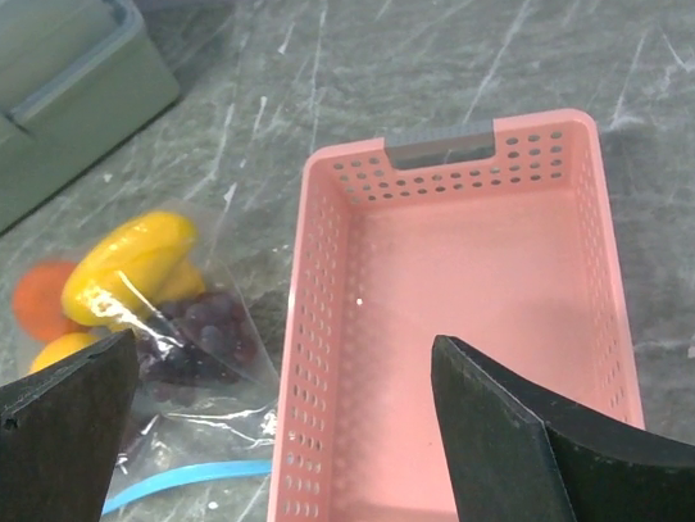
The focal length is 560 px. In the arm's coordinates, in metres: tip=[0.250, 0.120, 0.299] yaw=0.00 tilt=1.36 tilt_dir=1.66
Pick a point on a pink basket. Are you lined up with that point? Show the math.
Pink basket: at (460, 249)
Where the gripper would land if it went straight down: (454, 478)
Gap right in the image ≈ 0.026 m
Gap up in the image ≈ 0.176 m
Image right, in the arm's axes = (cos(yaw), sin(yaw)) = (cos(0.00), sin(0.00)) = (1.000, 0.000)
Image up, in the arm's axes = (-sin(yaw), cos(yaw)) = (0.000, 1.000)
Move = gap right * image right + gap up * image up = 0.026 * (1.000, 0.000) + 0.176 * (0.000, 1.000) = (0.026, 0.176) m
Target = tip + move = (0.250, 0.120) + (0.026, 0.176) = (0.276, 0.296) m
Distance to move = sqrt(0.026^2 + 0.176^2) = 0.178 m
Lined up (within 0.02 m)? 0.178 >= 0.02, so no
